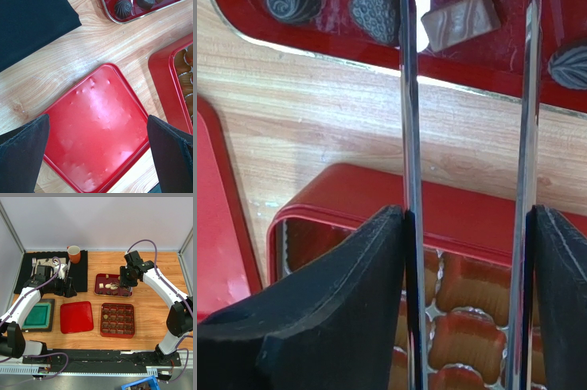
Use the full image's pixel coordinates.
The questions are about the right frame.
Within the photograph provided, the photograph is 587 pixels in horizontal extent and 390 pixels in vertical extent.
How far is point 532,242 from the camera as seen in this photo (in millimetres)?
131

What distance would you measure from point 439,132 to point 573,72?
0.08m

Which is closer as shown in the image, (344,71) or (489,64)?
(489,64)

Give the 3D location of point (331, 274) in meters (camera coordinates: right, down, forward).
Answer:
(-0.010, 0.014, 0.098)

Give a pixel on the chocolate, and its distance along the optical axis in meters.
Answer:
(460, 18), 0.238 meters

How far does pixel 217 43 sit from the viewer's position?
1.015 ft

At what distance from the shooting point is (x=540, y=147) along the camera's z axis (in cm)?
27.0

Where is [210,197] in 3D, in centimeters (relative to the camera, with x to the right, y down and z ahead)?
(-11.8, 0.0, 36.4)

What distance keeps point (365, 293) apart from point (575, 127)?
0.643 feet

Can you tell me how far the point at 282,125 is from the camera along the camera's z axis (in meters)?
0.32

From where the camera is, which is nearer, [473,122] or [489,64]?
[489,64]

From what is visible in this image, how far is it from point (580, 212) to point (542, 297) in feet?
0.58

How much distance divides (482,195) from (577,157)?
58mm

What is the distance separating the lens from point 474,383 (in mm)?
304

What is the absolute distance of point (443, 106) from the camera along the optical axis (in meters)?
0.28

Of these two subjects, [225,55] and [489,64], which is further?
[225,55]

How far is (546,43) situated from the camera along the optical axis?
241mm

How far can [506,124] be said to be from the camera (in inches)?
10.67
